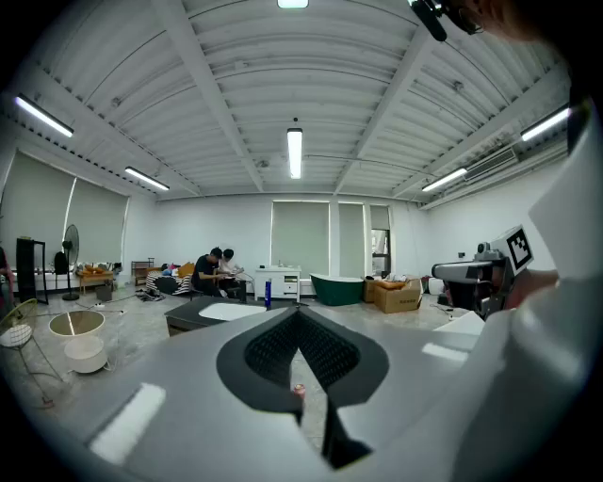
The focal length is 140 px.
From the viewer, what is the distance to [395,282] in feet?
8.073

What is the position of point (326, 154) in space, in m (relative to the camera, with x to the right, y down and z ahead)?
(0.523, -1.614, 2.470)

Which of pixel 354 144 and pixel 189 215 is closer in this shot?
pixel 354 144

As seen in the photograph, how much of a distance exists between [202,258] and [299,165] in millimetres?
2411

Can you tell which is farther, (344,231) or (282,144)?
(344,231)

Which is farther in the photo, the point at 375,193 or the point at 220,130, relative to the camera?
the point at 375,193

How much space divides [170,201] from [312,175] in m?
4.747

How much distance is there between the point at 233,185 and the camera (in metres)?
3.664

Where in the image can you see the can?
(299, 389)

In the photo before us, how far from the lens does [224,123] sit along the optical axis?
1.404 meters

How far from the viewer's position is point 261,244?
12.427 ft

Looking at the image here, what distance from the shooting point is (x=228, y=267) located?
110.54 inches

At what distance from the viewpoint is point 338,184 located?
130.47 inches

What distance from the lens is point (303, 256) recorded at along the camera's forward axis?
151.14 inches

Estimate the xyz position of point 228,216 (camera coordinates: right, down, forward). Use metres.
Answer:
(-2.040, -0.657, 3.830)

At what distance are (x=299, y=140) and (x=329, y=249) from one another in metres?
2.851

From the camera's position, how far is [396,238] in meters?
3.829

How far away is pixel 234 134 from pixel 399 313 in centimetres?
426.5
